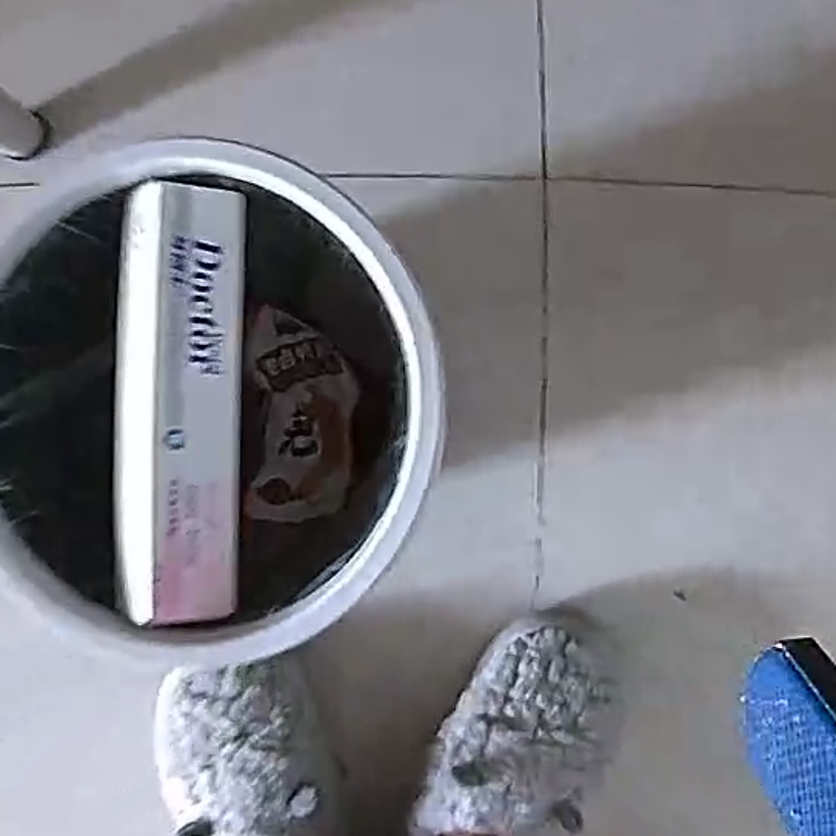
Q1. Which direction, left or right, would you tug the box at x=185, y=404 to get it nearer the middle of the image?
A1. right

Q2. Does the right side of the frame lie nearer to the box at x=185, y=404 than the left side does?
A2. no

